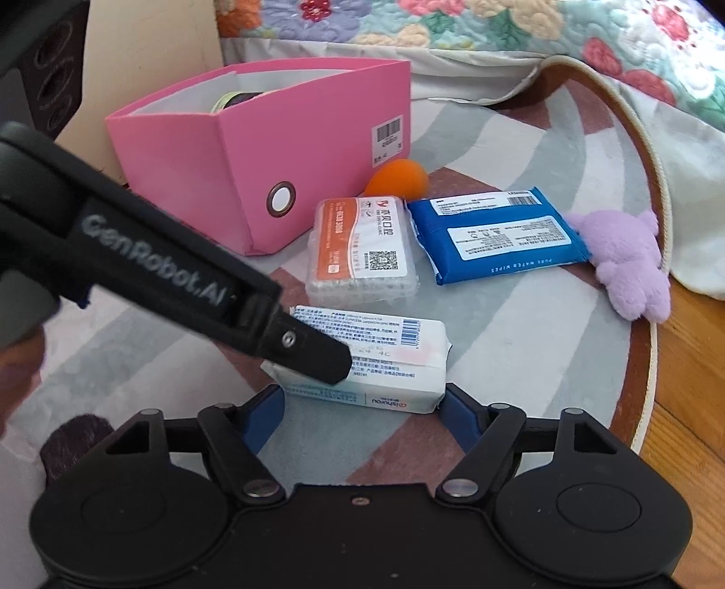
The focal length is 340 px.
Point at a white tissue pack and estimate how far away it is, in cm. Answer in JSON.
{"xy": [375, 357], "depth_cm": 13.5}
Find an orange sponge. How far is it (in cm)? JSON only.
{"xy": [399, 179], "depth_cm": 24.3}
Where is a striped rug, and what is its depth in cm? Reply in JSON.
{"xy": [520, 354], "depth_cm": 17.5}
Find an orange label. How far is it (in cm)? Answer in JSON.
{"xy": [362, 249], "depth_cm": 18.6}
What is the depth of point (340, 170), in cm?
24.5
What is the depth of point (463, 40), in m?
0.29
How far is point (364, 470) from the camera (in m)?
0.14
